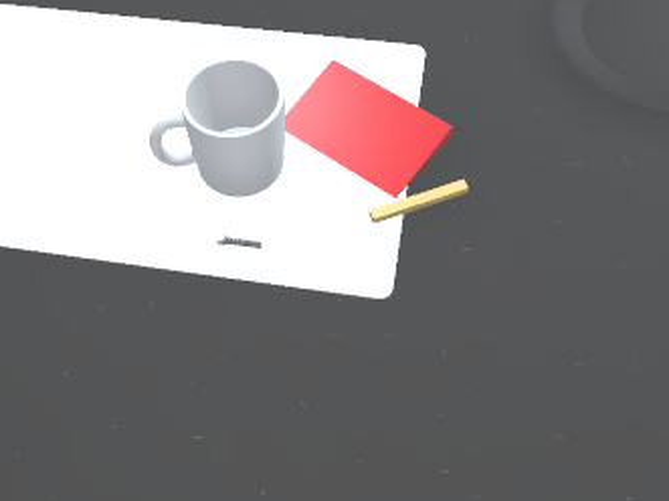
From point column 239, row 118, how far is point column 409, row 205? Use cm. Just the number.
16.7
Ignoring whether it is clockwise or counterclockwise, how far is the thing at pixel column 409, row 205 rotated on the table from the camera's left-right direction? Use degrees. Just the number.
21
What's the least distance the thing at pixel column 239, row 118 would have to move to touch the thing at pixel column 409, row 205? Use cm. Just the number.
8.5
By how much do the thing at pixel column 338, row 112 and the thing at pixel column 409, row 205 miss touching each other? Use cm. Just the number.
0.7
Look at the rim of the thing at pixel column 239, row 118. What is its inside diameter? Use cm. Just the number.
7.5
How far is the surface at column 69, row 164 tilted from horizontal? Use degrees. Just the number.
0
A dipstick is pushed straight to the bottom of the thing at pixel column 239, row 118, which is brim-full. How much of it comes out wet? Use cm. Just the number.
8.4
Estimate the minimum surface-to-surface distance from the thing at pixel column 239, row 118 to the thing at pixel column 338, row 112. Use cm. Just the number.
1.2
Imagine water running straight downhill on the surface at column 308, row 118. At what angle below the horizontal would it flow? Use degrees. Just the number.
9
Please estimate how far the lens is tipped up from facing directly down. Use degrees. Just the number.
31
